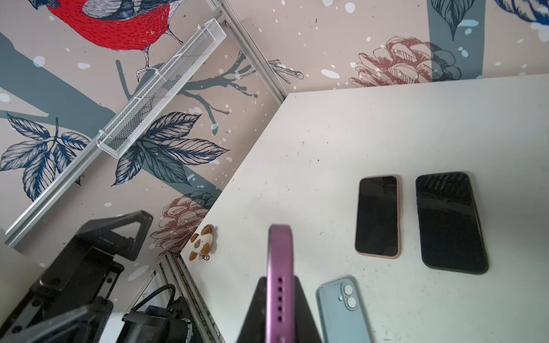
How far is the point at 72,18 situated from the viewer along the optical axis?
1.649 ft

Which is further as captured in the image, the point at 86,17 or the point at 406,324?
the point at 86,17

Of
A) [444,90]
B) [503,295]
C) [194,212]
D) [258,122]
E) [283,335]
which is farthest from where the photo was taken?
[258,122]

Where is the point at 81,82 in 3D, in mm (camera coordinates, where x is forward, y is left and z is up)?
(535, 496, 214)

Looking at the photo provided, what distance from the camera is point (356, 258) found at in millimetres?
371

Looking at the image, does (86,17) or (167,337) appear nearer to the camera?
(167,337)

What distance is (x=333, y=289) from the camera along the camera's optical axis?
0.37 m

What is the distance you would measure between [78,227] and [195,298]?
383 millimetres

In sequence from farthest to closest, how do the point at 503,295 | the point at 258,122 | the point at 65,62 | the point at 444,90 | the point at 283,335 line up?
the point at 258,122, the point at 65,62, the point at 444,90, the point at 503,295, the point at 283,335

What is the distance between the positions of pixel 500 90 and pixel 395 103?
0.589 feet

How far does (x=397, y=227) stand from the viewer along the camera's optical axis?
348 mm

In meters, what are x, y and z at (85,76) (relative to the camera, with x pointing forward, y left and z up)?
(0.536, 0.487, 0.231)

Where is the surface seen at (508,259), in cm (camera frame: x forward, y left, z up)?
(26.2, -30.6, -10.8)

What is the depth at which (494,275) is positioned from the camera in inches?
10.32

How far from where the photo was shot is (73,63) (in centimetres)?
51.9

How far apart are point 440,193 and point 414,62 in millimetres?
317

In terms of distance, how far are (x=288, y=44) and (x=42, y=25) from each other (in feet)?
2.01

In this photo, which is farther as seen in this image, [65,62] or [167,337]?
[65,62]

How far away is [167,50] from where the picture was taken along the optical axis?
24.77 inches

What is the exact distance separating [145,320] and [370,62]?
30.24 inches

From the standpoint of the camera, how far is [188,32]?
652 mm

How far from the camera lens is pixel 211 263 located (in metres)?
0.59

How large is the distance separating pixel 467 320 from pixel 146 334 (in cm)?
52.6
